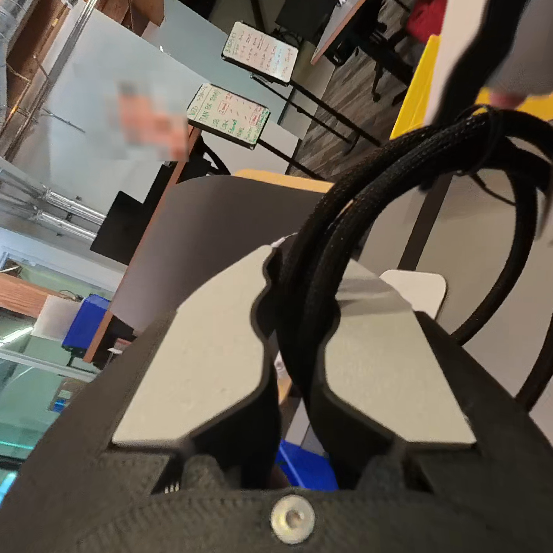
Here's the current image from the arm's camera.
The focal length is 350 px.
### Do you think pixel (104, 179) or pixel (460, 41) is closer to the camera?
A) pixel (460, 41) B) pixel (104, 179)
A) pixel (460, 41)

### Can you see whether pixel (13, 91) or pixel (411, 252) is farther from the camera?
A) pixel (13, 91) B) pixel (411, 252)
A) pixel (13, 91)

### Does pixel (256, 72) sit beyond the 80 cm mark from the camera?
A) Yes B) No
A) Yes

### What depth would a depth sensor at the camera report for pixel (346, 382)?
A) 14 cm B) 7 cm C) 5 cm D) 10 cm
B) 7 cm

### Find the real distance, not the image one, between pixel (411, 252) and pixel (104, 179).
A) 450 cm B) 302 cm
A) 450 cm

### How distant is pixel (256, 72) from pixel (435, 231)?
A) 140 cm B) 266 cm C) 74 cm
A) 140 cm

